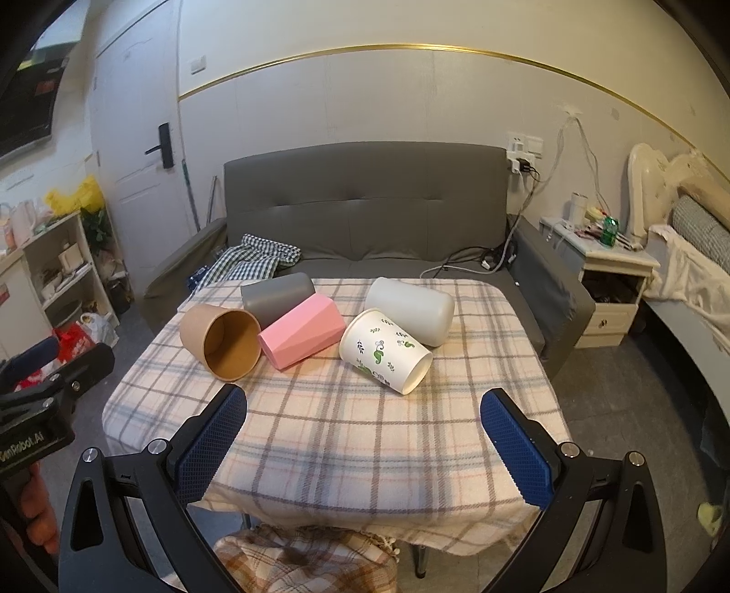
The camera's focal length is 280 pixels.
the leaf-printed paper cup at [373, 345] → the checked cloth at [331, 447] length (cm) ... 10.9
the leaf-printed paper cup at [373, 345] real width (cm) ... 5.8
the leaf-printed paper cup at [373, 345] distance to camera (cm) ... 27.7
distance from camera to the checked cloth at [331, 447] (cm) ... 23.9
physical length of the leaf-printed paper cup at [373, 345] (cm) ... 9.9
